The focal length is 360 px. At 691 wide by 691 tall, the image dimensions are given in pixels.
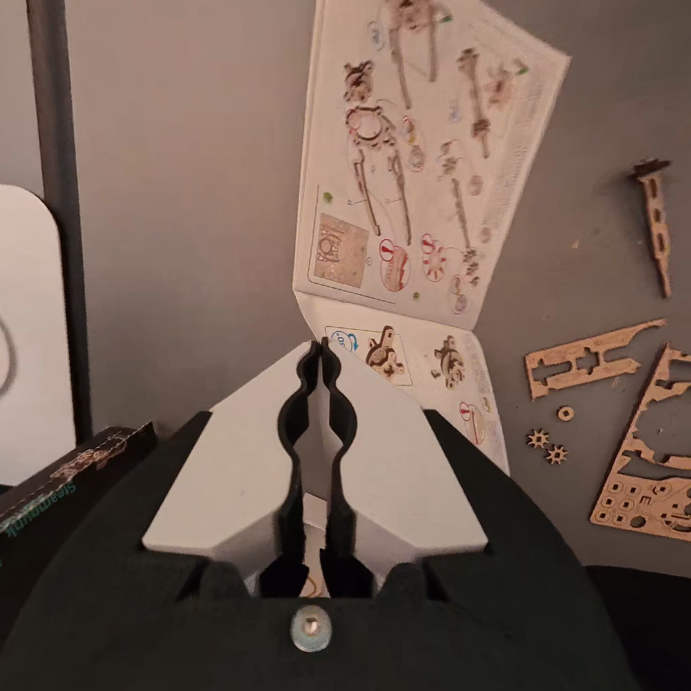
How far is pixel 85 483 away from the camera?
18.7 centimetres

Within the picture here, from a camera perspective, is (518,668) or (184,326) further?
(184,326)

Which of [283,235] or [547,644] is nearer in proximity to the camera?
[547,644]

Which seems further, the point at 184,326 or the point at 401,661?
the point at 184,326

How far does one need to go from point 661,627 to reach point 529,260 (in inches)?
11.17

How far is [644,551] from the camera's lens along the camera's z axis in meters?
0.272

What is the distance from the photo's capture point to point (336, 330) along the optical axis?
16.2cm

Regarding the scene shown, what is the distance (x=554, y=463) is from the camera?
26.1 cm

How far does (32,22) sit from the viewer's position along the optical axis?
0.221 meters

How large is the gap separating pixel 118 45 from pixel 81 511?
0.270 m

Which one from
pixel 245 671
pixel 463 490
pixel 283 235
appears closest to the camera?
pixel 245 671

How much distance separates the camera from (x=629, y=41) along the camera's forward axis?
0.219 meters

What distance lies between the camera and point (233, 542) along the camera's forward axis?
61 mm

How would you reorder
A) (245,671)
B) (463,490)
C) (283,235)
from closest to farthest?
(245,671) → (463,490) → (283,235)

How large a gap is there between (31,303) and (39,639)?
276 millimetres

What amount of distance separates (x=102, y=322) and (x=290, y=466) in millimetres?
241

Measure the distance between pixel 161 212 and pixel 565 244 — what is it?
0.255 meters

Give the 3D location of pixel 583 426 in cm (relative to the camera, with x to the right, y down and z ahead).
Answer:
(16.2, 5.7, 25.6)

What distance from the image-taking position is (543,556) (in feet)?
0.203

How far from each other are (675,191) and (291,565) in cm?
34.5

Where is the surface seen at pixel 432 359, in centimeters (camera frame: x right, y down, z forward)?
(4.6, 0.9, 20.0)

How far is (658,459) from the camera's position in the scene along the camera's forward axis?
259mm

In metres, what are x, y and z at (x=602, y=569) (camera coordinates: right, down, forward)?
(0.192, 0.169, 0.272)
